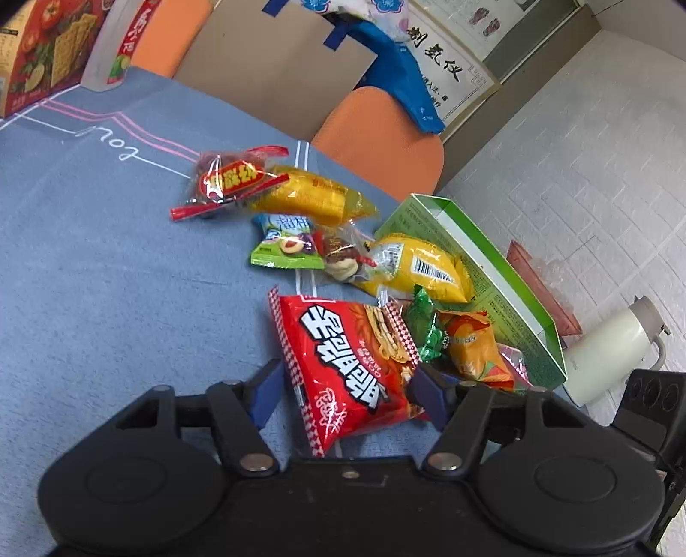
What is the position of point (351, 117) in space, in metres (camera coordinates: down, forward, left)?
(-0.396, 0.645, 0.004)

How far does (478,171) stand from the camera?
105.9 cm

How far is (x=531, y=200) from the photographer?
2.763 feet

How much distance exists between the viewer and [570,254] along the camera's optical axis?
0.70 meters

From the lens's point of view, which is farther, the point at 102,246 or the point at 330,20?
the point at 330,20

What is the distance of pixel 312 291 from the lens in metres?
0.23

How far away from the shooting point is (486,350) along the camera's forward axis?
23.7 centimetres

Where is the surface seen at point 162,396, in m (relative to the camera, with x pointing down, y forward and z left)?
(0.032, 0.081, 0.058)

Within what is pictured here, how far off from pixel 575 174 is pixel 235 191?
37.37 inches

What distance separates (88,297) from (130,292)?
24mm

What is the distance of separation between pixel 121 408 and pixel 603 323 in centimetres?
72.5

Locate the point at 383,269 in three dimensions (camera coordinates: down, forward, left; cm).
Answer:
(-1.9, 25.9, -2.5)

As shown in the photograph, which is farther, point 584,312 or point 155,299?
point 584,312

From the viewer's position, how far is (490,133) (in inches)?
40.67

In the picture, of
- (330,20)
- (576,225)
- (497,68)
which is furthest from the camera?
(497,68)

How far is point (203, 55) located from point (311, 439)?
78.3 cm

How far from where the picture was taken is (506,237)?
2.918 ft

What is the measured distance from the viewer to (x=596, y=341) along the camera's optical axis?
0.49m

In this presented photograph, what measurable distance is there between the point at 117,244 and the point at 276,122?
687mm

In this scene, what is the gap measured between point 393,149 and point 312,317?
68.1 centimetres

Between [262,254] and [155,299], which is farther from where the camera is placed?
[262,254]

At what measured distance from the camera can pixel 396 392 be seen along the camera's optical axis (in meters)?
0.16

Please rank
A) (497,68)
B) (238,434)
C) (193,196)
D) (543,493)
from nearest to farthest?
1. (543,493)
2. (238,434)
3. (193,196)
4. (497,68)
